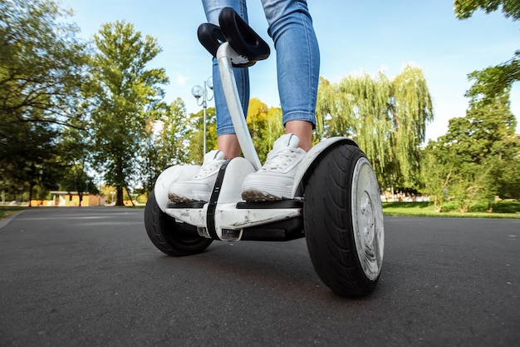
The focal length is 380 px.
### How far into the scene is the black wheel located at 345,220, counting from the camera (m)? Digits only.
0.634

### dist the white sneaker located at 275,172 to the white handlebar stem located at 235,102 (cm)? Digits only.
25.3

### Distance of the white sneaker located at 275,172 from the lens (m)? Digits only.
0.761

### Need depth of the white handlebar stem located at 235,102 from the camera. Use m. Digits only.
0.924

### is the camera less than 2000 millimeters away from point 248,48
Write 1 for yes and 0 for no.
1

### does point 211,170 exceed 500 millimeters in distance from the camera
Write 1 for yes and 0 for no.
1

